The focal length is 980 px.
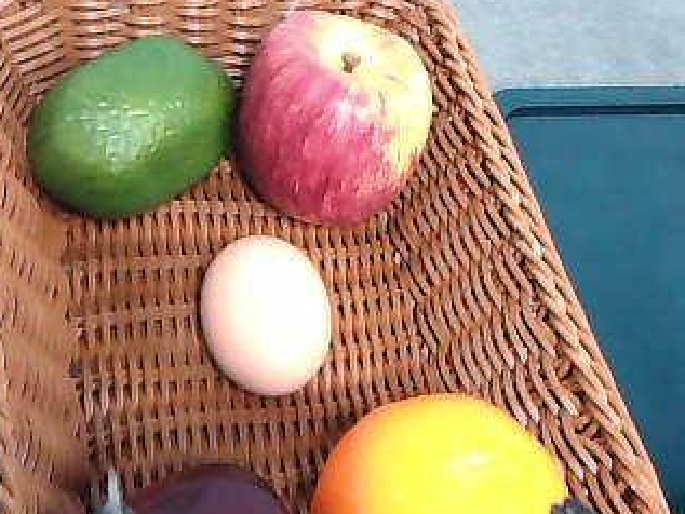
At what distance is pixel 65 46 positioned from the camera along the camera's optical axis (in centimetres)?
38.2

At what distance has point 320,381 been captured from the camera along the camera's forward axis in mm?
354

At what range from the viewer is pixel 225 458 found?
1.076ft

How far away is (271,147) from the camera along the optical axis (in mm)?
351

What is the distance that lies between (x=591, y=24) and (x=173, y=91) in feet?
0.901

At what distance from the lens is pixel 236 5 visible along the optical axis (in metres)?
0.394

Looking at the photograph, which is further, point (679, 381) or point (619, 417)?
point (679, 381)

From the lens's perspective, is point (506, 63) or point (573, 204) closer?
point (573, 204)

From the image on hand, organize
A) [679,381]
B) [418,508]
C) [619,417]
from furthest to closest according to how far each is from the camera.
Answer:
[679,381] > [619,417] > [418,508]

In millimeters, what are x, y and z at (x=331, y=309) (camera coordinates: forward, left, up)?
(338, 4, -18)

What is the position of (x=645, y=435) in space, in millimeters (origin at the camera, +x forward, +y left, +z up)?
(384, -119, -70)

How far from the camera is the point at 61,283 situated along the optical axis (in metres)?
0.341

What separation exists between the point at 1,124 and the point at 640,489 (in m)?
0.244

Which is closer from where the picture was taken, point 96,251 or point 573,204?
point 96,251

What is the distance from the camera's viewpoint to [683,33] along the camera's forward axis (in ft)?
1.788

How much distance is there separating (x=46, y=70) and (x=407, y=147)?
0.466 feet

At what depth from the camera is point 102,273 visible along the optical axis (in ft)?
1.163

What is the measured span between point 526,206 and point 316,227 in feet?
0.277

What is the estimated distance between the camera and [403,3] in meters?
0.408

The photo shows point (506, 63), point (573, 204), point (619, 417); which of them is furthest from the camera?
point (506, 63)

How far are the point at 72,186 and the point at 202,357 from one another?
0.241ft

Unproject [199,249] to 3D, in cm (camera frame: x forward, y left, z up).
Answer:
(37.3, 5.4, 0.3)

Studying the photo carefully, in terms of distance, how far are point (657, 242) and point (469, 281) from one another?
0.420ft
